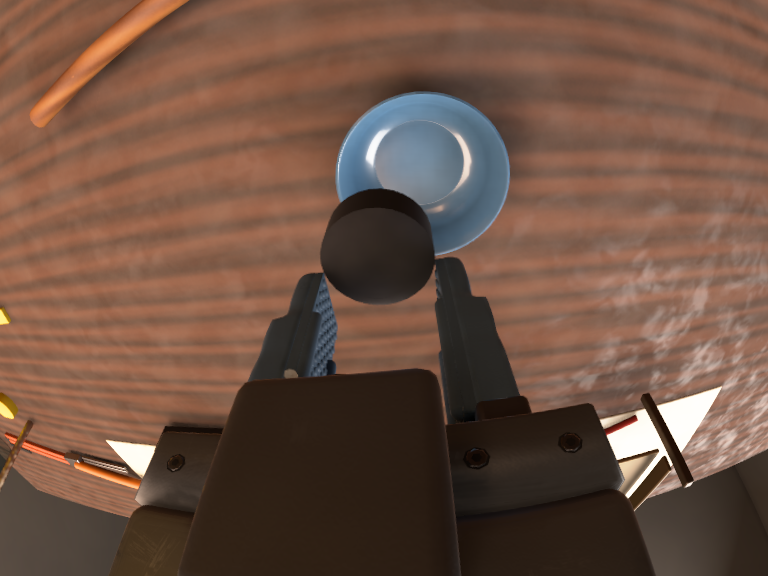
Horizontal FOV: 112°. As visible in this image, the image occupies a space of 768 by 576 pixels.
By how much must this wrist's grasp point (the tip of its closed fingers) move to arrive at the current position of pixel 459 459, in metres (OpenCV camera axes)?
(0.014, 0.028, -0.094)

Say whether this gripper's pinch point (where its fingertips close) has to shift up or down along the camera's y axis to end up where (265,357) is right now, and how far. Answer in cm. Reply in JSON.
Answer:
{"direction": "down", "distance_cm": 1.8}

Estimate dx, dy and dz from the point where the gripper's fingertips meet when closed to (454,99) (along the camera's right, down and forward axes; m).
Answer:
(0.042, -0.114, 0.052)

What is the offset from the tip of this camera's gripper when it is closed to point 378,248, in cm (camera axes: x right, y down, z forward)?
(-0.2, -1.6, -2.2)

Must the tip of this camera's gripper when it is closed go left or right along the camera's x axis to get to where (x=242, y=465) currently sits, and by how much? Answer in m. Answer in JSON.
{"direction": "left", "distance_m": 0.018}

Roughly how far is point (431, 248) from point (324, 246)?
4.0 cm

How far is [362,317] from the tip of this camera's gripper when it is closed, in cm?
20.2

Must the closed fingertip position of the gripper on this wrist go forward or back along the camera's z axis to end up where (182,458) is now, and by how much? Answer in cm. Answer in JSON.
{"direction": "back", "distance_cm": 8.8}

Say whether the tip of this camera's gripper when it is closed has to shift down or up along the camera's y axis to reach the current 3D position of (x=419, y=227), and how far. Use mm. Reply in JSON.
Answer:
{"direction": "up", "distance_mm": 24}

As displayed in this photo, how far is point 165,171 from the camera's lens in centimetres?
27.9

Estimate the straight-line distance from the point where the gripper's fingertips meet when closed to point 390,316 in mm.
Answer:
200

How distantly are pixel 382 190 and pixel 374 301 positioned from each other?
0.04 metres

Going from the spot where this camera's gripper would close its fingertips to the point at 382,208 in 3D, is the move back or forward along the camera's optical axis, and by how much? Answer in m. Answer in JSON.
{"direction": "back", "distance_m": 0.023}

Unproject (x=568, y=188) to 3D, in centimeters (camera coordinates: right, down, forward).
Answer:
(14.8, -8.0, 28.5)

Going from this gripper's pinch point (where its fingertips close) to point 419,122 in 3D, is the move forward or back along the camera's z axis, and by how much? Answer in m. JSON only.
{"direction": "forward", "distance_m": 0.097}

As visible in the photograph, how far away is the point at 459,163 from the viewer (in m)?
0.27

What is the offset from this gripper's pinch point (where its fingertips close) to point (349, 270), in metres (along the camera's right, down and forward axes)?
(-0.012, -0.009, -0.016)

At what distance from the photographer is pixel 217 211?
0.30m

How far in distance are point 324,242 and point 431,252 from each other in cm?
4.0

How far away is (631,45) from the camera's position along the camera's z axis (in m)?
0.21
